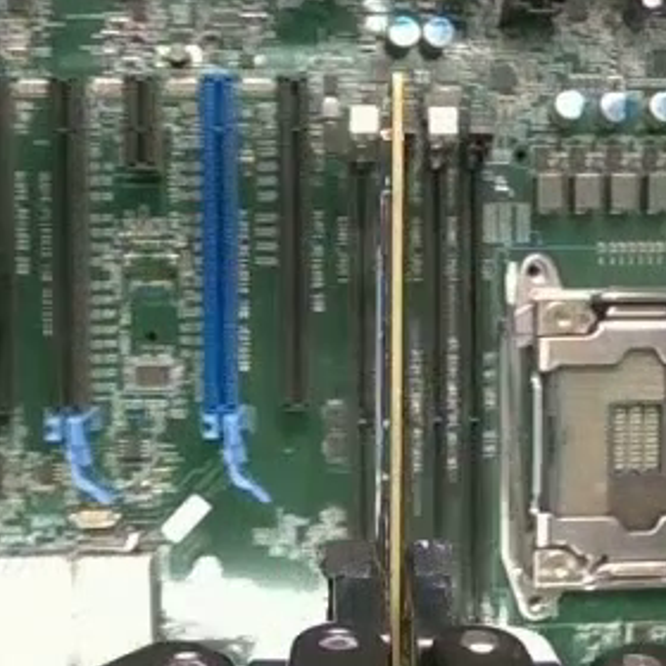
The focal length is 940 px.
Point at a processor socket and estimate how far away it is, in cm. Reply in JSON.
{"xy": [633, 417], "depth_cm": 26.4}
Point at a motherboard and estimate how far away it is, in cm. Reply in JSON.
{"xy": [122, 393], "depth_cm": 26.0}
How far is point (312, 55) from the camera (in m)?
0.260
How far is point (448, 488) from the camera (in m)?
0.262
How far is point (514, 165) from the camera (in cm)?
26.3
